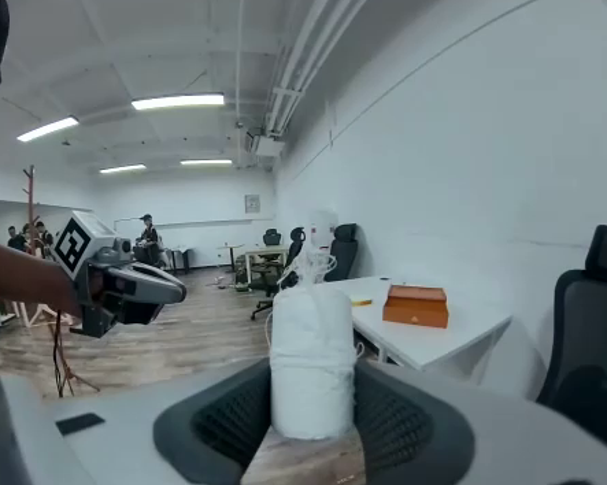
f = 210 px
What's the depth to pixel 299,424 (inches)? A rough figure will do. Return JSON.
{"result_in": 3}
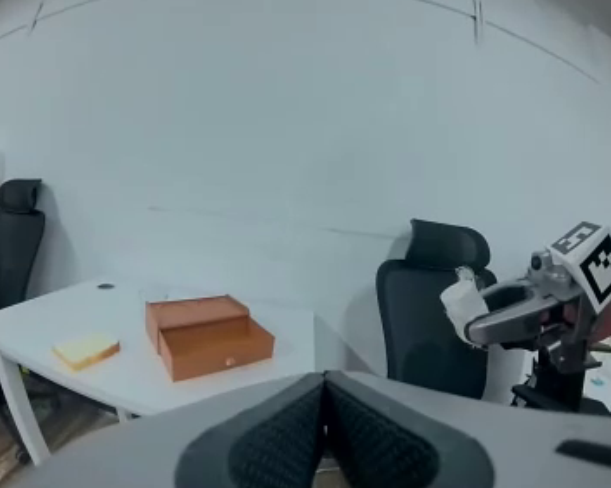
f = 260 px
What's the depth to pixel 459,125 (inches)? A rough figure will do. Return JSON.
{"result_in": 35}
